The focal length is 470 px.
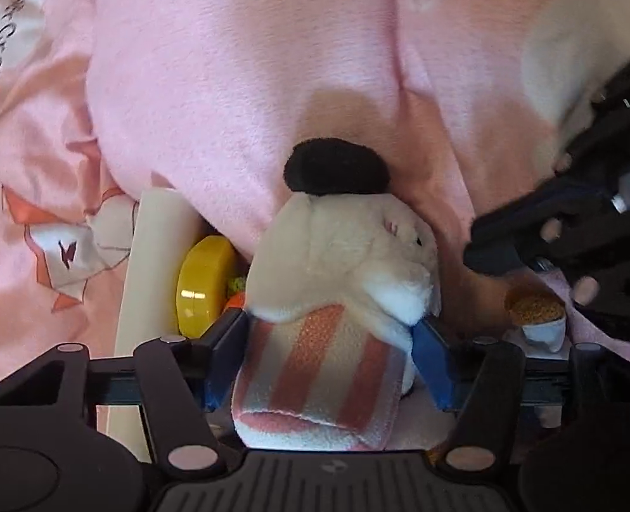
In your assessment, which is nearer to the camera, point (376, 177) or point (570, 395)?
point (570, 395)

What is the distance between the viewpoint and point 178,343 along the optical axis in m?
0.106

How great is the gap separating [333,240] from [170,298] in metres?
0.100

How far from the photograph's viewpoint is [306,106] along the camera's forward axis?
0.172 metres

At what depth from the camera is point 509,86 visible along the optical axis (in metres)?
0.136

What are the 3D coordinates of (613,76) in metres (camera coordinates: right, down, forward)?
(0.092, -0.053, 0.117)

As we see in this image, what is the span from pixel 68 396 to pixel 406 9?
16.2cm

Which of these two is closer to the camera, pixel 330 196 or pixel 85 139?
pixel 330 196

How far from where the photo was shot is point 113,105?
0.728 ft

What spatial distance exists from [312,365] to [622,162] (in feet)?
0.355

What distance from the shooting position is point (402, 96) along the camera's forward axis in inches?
6.72

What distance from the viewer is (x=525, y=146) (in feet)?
0.480

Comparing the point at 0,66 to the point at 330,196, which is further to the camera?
the point at 0,66

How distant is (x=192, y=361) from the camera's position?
10.8 cm

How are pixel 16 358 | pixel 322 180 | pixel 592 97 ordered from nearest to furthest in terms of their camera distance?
pixel 592 97
pixel 322 180
pixel 16 358

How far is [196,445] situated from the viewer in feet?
0.218

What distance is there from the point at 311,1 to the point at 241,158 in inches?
2.72

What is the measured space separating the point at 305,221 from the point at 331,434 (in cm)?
7.2

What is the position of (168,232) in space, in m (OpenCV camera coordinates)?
(-0.070, -0.010, 0.220)

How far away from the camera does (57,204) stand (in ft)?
0.933

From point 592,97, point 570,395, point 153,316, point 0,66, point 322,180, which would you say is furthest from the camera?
point 0,66

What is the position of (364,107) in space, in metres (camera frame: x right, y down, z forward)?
(0.018, -0.055, 0.169)

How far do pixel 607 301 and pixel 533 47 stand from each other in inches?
3.30
